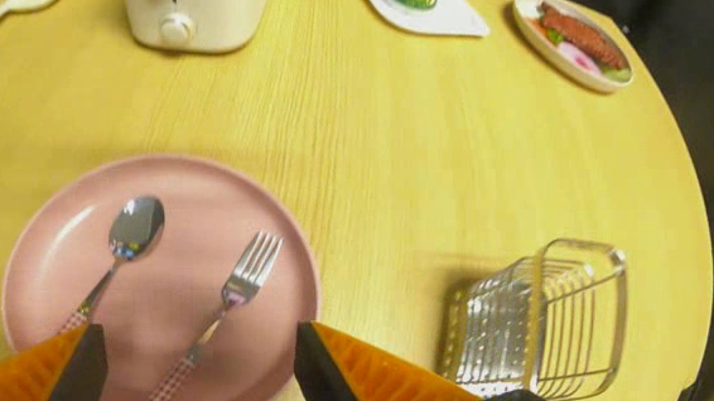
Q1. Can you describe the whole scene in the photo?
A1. A light wood-grain table with a curved edge holds a pink plate with a spoon and a fork on it, and a wire basket stands to the right. Farther back are a white object with a round knob, part of a white dish with something green on it, and a dish of food. The orange and black gripper fingers reach in from the bottom of the view.

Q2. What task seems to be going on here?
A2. Handling cutlery at a table

Q3. Depth reading at the spoon seen at (124, 247)?
A3. About 23.3 centimeters

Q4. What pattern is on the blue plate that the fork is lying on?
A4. The plate under the fork is pink rather than blue, and it looks plain.

Q5. What distance separates the fork seen at (213, 329) from the camera?
A5. About 22.9 centimeters

Q6. Tell me the distance between the camera and the pink plate seen at (257, 209).
A6. About 26.9 centimeters

Q7. How far is pixel (111, 18) from me, looking through this camera?
A7. About 36.1 centimeters

